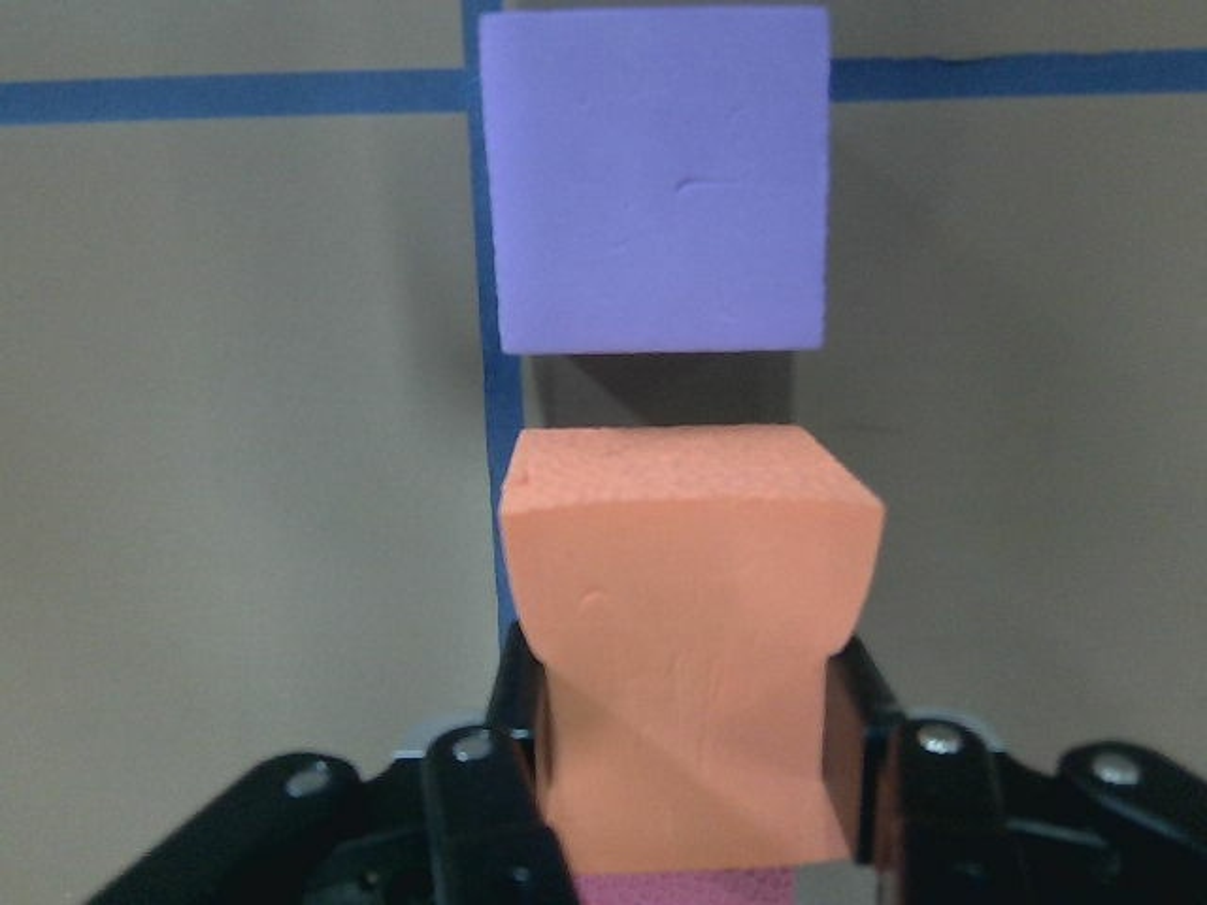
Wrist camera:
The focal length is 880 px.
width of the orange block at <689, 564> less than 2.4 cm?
no
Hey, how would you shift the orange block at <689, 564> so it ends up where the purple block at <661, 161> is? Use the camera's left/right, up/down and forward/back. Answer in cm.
left 0.3; up 6.8; forward 1.9
